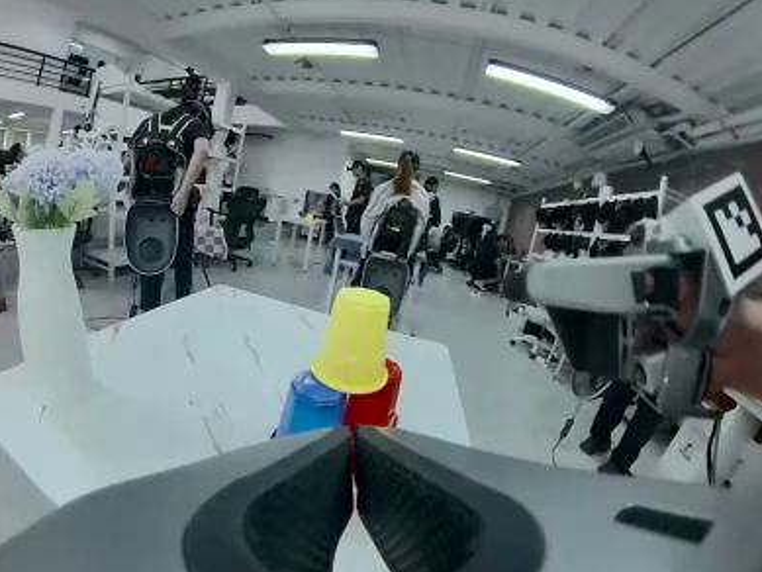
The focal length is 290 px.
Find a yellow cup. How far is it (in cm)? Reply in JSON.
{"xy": [349, 365], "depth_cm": 24.8}
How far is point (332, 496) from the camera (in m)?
0.09
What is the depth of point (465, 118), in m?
4.01
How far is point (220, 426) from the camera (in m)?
0.36
